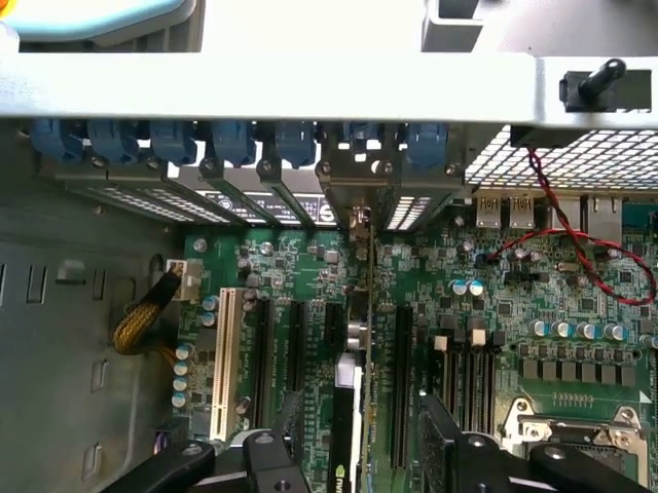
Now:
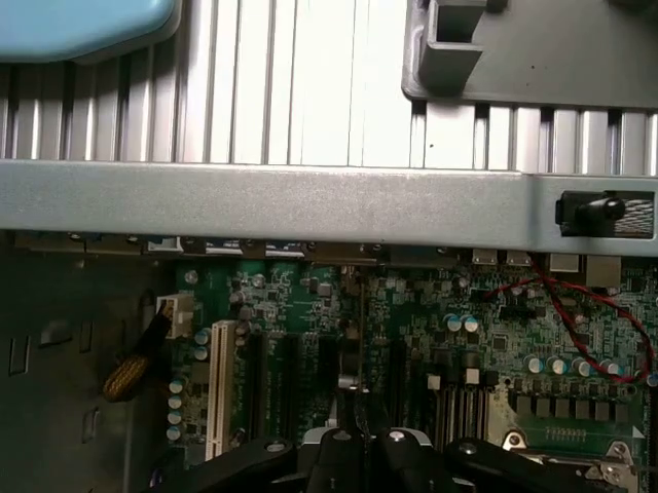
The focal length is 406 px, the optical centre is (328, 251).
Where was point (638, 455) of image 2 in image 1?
[647, 420]
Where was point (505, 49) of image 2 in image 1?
[503, 32]
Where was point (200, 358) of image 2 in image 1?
[207, 324]
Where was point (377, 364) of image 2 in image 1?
[384, 330]
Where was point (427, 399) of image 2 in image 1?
[434, 362]
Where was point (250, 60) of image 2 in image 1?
[260, 43]
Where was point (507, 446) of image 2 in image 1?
[514, 412]
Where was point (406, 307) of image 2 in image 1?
[412, 274]
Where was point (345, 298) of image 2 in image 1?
[352, 265]
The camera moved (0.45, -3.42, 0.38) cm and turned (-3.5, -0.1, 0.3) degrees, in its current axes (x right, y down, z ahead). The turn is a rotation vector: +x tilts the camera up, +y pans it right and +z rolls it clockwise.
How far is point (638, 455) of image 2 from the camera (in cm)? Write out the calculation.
In image 1: (647, 420)
Lens distortion: small
With the camera's turn undone = (647, 420) rotated by (3.5, 0.1, -0.3) degrees = (642, 390)
Shift in y = 390 - 455 = -65 px
Pixels from centre = 390 - 251 = 139 px
Depth = (focal length * move down - pixels from centre * move ahead) / shift = (406 * (-3.42) - 139 * 0.38) / (-65) = (-1388.52 - 52.82) / (-65) = -1441.34 / (-65) = 22.2 cm
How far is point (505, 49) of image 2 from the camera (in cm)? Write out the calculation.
In image 1: (503, 32)
Lens distortion: small
With the camera's turn undone = (503, 32) rotated by (3.5, 0.1, -0.3) degrees = (509, -2)
Shift in y = -2 - 49 = -51 px
Pixels from centre = -2 - 251 = -253 px
Depth = (focal length * move down - pixels from centre * move ahead) / shift = (406 * (-3.42) - (-253) * 0.38) / (-51) = (-1388.52 - (-96.14)) / (-51) = -1292.38 / (-51) = 25.3 cm
